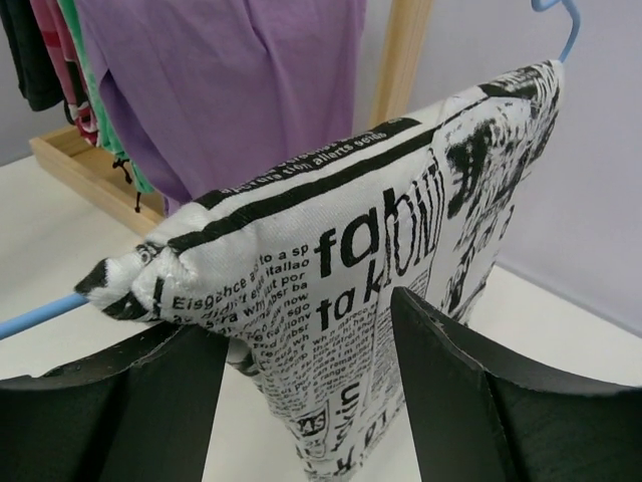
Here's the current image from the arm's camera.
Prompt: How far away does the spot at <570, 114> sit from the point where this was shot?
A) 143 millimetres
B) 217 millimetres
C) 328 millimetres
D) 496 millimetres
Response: D

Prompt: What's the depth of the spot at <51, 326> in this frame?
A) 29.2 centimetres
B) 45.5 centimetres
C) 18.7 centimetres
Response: B

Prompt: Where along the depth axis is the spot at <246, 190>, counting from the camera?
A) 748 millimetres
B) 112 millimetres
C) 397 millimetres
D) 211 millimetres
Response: B

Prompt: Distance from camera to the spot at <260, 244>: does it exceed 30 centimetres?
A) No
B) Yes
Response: A

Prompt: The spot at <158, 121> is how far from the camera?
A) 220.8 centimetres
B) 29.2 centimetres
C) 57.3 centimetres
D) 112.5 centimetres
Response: B

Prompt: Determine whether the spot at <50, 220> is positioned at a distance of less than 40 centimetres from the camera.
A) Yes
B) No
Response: B

